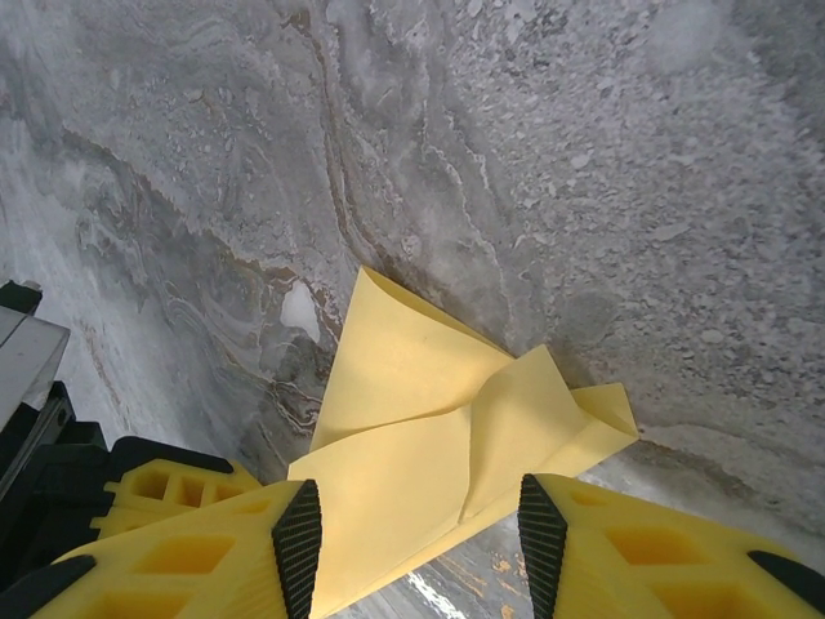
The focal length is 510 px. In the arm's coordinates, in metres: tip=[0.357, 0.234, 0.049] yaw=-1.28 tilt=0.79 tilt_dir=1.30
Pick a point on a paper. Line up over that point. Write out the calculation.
Paper: at (398, 374)
Where the gripper would land: (505, 456)
Error right in the image: about -0.034 m
Error up in the image: about 0.016 m
Image right, in the arm's axes = (cos(yaw), sin(yaw)) = (cos(-1.28), sin(-1.28)) = (0.287, -0.958)
Image up, in the arm's axes = (-sin(yaw), cos(yaw)) = (0.958, 0.287)
Move = error right * image right + error up * image up = -0.034 * (0.287, -0.958) + 0.016 * (0.958, 0.287) = (0.006, 0.037) m
New position = tip + move = (0.357, 0.234) + (0.006, 0.037) = (0.363, 0.271) m
Distance to move = sqrt(0.006^2 + 0.037^2) = 0.037 m
Lined up before moving (within 0.02 m)? 0.037 >= 0.02, so no
